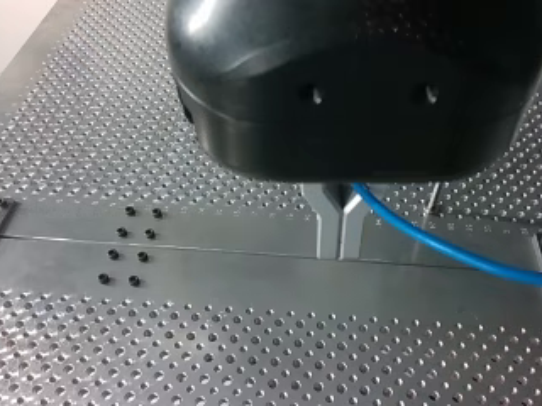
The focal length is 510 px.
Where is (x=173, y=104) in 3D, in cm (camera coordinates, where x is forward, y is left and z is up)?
(71.7, 13.2, 13.5)

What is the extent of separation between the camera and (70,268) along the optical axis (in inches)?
21.09

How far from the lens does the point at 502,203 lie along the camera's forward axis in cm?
58.1

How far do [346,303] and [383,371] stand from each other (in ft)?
0.242

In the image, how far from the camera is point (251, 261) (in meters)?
0.535

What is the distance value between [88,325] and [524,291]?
1.393 ft

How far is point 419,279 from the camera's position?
0.514 metres

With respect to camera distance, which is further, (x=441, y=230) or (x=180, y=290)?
(x=441, y=230)

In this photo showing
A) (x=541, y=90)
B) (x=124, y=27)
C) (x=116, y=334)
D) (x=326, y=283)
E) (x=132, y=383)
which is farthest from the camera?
(x=124, y=27)

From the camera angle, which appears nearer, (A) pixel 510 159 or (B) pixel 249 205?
(B) pixel 249 205

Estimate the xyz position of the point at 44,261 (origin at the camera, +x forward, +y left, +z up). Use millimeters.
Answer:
(542, 231, -60)

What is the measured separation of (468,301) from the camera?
496mm

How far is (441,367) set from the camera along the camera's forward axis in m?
0.450

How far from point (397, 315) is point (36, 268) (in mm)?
364

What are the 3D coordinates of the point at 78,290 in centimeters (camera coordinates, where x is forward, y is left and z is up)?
(51.7, 18.8, -8.6)

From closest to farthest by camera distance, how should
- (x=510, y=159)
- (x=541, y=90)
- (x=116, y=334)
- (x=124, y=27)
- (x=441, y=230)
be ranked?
(x=116, y=334) < (x=441, y=230) < (x=510, y=159) < (x=541, y=90) < (x=124, y=27)

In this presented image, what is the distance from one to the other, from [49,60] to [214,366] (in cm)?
56.0

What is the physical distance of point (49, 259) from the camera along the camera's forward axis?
54.3 centimetres

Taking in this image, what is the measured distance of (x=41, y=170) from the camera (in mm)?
634

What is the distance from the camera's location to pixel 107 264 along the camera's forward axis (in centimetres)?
53.7

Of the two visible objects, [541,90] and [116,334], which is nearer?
[116,334]

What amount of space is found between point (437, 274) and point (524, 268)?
0.093 m

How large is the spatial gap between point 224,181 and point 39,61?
0.378 metres
